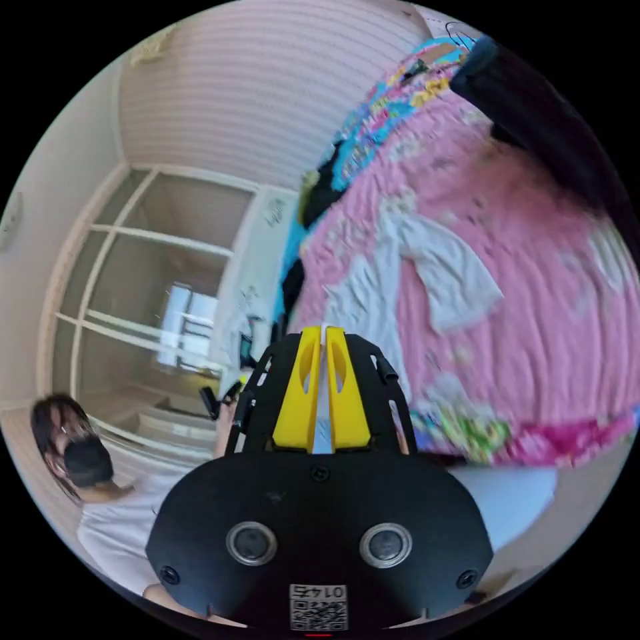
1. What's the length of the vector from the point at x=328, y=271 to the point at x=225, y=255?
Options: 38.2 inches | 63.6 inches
63.6 inches
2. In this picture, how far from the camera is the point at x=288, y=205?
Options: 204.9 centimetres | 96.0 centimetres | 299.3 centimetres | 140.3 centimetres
204.9 centimetres
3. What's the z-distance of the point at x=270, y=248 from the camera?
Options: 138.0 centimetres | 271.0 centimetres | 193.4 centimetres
193.4 centimetres
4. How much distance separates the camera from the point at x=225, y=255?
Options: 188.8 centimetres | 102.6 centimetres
188.8 centimetres
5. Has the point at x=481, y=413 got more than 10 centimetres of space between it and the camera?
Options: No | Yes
Yes
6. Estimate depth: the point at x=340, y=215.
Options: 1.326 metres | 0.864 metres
0.864 metres
